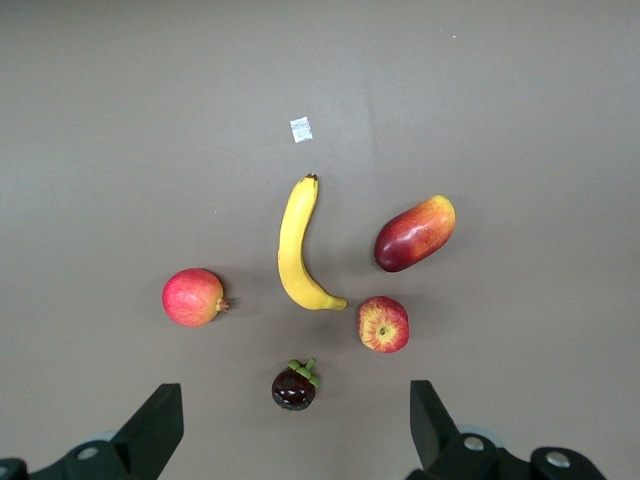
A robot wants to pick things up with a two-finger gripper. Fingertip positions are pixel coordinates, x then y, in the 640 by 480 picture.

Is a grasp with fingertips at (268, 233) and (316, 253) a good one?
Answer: Yes

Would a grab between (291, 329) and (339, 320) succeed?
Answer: No

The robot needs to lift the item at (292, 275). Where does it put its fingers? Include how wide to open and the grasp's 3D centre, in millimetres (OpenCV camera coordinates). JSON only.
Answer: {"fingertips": [[271, 256], [311, 247]], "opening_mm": 56, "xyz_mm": [-44, 10, 535]}

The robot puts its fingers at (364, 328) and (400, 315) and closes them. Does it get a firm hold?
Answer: No

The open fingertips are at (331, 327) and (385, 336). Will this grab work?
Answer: No

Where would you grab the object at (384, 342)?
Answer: [[350, 331], [414, 311]]

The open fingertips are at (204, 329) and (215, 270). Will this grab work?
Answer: Yes

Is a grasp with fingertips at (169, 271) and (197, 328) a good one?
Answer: Yes

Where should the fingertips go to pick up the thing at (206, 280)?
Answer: [[172, 270], [216, 321]]

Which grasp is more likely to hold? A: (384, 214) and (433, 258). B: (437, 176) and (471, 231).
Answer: A

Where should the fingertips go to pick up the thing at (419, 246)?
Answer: [[396, 206], [428, 260]]

